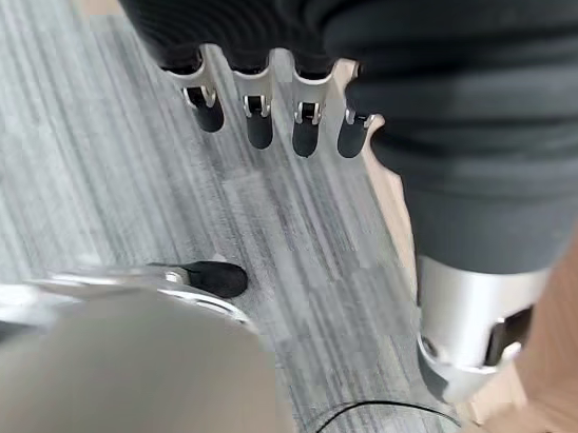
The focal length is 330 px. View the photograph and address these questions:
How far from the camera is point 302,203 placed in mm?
622

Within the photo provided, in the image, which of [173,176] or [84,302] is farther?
[173,176]

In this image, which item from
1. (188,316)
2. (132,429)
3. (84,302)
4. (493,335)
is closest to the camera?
(493,335)

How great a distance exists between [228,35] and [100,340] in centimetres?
11.8

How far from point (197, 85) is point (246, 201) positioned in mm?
453

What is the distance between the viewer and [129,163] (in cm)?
57.2

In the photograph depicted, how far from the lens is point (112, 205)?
56.0 cm

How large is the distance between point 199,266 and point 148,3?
1.655 ft

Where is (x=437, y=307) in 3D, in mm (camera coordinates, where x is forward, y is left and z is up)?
(68, -31, -19)

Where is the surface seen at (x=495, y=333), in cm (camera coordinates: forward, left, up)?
(6.4, -4.0, -2.3)

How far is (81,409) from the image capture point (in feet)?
0.340

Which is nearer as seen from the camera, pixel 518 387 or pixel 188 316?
pixel 188 316

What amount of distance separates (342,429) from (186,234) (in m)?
0.458

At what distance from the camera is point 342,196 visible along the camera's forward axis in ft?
2.093

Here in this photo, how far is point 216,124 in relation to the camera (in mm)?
182

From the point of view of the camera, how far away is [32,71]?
0.560 meters

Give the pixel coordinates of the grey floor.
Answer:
[63,176]

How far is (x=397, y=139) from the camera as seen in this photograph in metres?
0.062
